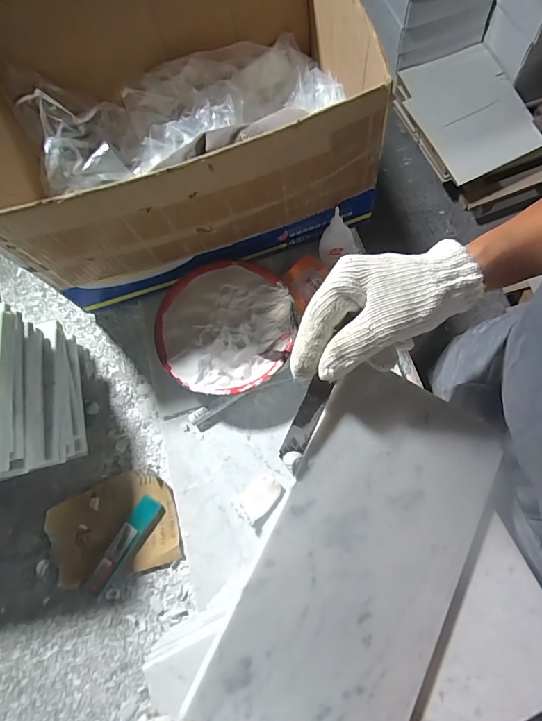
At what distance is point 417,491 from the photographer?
0.29m

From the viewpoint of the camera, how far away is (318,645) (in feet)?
0.89

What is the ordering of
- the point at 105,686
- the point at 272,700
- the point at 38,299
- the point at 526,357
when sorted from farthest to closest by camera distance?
1. the point at 38,299
2. the point at 105,686
3. the point at 272,700
4. the point at 526,357

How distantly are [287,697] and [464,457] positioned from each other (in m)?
0.21

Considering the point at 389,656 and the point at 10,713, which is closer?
the point at 389,656

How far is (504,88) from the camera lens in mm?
1220

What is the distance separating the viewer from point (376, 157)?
41.5 cm

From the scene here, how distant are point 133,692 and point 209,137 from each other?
64.5 cm

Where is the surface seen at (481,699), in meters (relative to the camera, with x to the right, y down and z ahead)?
(0.159, 0.253, 0.276)

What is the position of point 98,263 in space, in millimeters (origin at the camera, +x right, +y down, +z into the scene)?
(-184, -107, 453)

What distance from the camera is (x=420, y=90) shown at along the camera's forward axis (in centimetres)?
127.7

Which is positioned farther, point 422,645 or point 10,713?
point 10,713

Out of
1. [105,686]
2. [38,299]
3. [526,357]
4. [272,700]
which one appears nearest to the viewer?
[526,357]

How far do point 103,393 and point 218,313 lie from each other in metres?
0.20

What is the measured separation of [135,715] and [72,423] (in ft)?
1.04

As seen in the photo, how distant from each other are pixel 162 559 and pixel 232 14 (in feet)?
2.30

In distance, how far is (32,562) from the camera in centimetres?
49.6

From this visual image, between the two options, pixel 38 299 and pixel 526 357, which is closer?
pixel 526 357

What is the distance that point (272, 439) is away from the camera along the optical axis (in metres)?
0.47

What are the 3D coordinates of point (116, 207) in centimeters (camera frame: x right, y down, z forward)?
(-13.7, -14.1, 37.7)

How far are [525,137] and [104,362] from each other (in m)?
1.43

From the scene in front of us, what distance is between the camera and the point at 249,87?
56.2cm

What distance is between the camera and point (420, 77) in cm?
129.7
